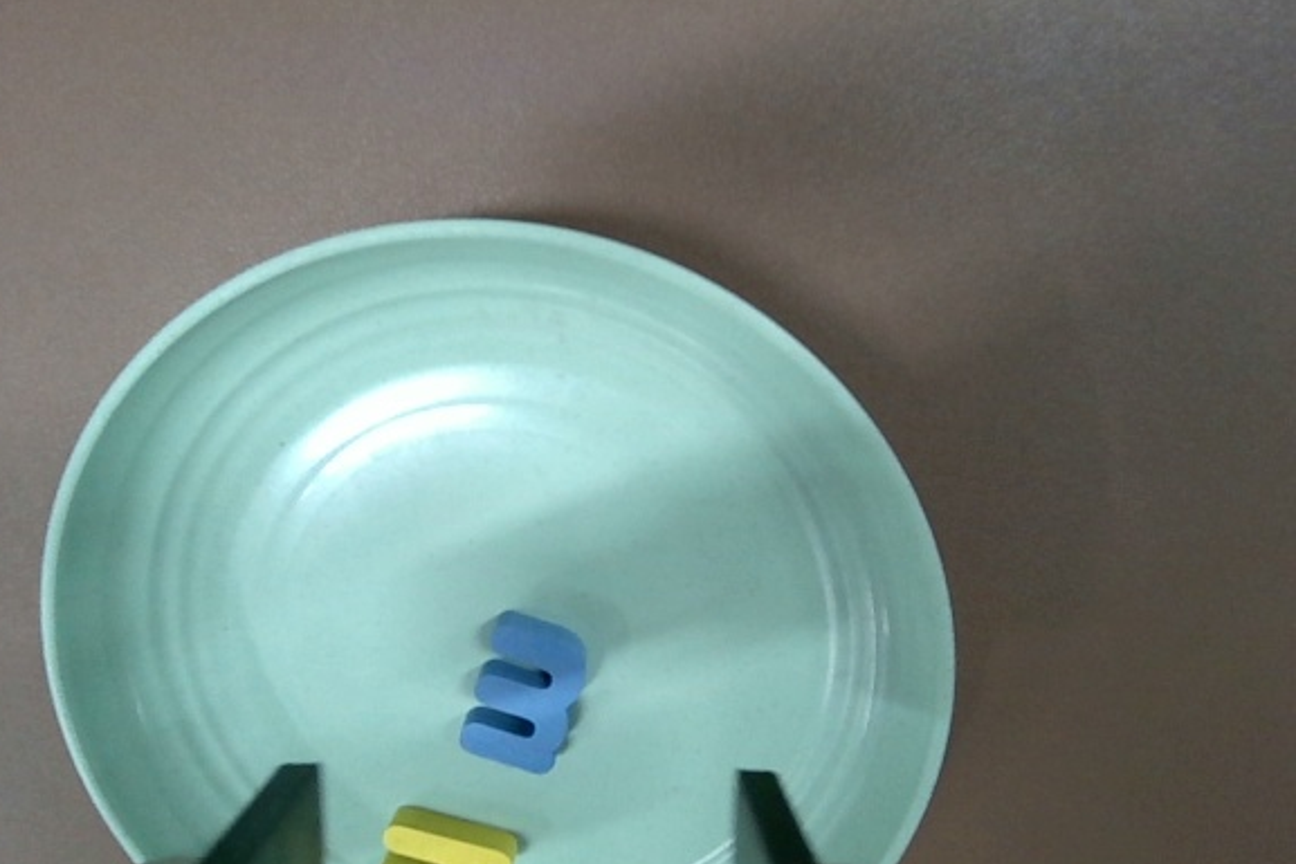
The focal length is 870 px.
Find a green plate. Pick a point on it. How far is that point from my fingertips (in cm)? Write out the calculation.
Where the fingertips would meet: pixel (529, 827), depth ≈ 16.4 cm
Green plate: pixel (414, 432), depth ≈ 19.7 cm
Forward = object depth − fingertip depth = 19.7 − 16.4 = 3.3 cm
Right of the fingertips ≈ -2.8 cm
Down from the fingertips ≈ -7.7 cm
Distance = √(forward² + right² + down²) = √(3.3² + (-2.8)² + (-7.7)²) = 8.8 cm
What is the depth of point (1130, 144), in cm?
17.4
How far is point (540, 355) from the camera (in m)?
0.188
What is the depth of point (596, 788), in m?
0.220
